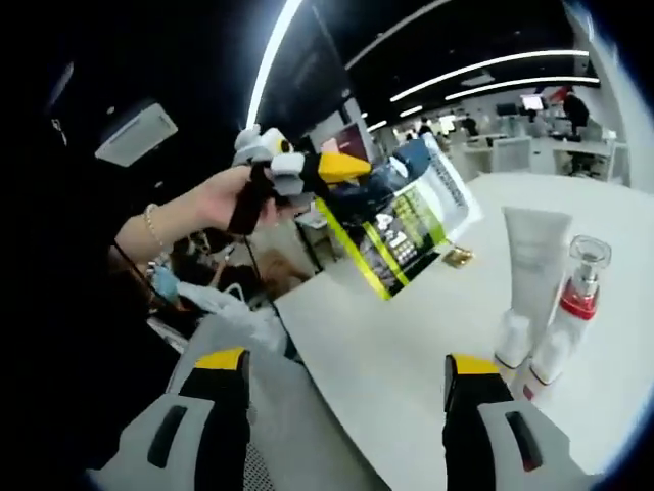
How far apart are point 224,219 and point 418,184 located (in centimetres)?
22.2

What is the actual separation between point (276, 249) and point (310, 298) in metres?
1.27

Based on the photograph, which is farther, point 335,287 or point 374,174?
point 335,287

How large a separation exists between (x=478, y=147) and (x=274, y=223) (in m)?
2.68

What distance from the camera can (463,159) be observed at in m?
2.10

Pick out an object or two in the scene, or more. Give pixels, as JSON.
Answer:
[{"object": "white tube", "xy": [531, 281]}, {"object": "clear pump bottle", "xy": [572, 307]}]

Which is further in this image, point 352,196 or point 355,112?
point 355,112

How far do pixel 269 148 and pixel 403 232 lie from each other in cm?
18.7

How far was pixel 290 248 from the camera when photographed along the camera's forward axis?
172.1 cm

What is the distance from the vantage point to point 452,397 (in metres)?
0.07

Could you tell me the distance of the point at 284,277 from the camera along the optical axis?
1.62 m

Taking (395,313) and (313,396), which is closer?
(313,396)

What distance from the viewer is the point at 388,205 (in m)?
0.19

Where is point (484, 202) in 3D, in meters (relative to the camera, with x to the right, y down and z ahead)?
(0.509, -0.181, 0.615)

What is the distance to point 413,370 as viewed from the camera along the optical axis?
9.44 inches

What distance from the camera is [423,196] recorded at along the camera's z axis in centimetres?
18.8

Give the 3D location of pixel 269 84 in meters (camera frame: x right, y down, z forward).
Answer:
(-0.961, -2.322, 2.161)

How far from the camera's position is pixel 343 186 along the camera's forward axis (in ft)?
0.66
